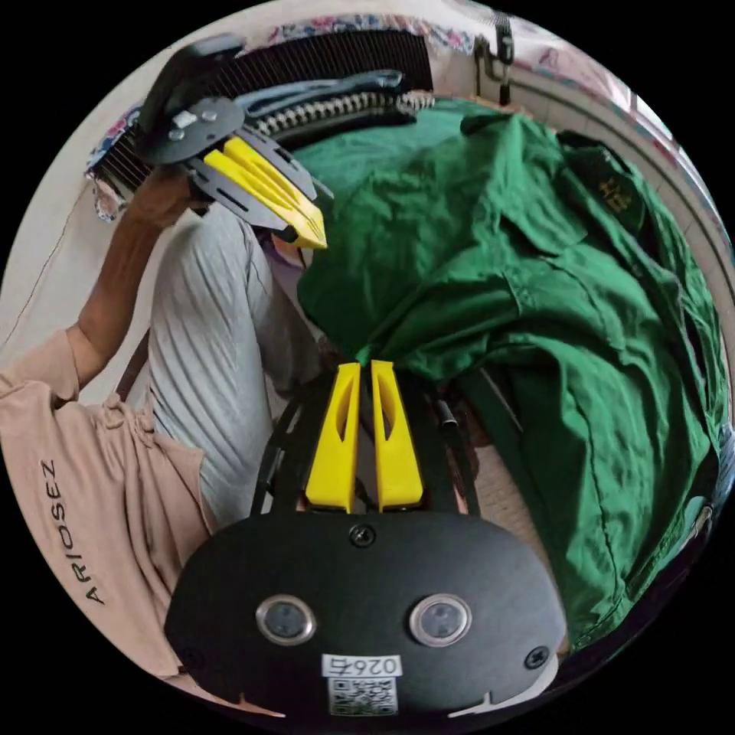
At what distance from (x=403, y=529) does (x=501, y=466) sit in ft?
0.66

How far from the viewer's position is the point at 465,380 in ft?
0.66

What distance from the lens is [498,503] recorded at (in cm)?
19.1

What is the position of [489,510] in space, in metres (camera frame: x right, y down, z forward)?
(0.138, 0.158, 0.198)

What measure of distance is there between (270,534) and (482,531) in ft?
0.18

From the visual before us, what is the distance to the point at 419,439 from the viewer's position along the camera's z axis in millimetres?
78

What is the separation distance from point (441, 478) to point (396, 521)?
0.02m

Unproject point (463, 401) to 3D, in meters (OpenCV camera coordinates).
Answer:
(0.096, 0.028, 0.208)

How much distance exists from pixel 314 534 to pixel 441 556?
1.26 inches

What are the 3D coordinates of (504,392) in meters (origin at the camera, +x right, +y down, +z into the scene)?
(0.128, 0.017, 0.181)

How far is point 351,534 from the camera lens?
4.5 centimetres

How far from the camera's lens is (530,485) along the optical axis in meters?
0.17

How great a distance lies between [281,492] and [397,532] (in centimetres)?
3.8

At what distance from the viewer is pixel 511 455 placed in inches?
7.12

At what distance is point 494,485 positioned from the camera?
19.3 centimetres

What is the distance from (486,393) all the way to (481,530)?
170mm

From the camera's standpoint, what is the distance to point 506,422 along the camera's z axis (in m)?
0.18

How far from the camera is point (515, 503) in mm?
180
